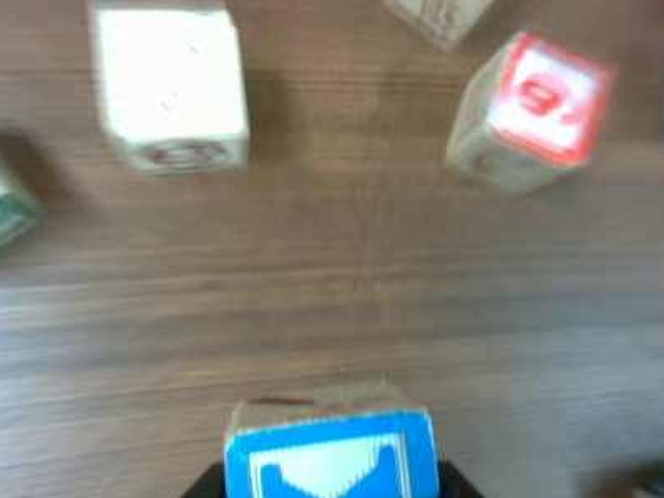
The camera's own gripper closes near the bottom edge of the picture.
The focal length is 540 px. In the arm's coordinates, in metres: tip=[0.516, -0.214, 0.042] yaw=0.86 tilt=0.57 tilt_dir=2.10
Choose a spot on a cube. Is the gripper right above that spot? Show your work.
Cube: pixel (533, 100)
Where the gripper would land: (335, 490)
Gap right in the image ≈ 0.055 m
Gap up in the image ≈ 0.088 m
Image right, in the arm's axes = (cos(yaw), sin(yaw)) = (cos(0.86), sin(0.86)) = (0.652, 0.758)
Image up, in the arm's axes = (-sin(yaw), cos(yaw)) = (-0.758, 0.652)
Move = gap right · image right + gap up · image up = 0.055 · (0.652, 0.758) + 0.088 · (-0.758, 0.652) = (-0.031, 0.099) m
New position = tip + move = (0.516, -0.214) + (-0.031, 0.099) = (0.485, -0.115) m
Distance to move = √((-0.031)² + 0.099²) = 0.104 m
Lined up (within 0.02 m)? 0.104 ≥ 0.02, so no
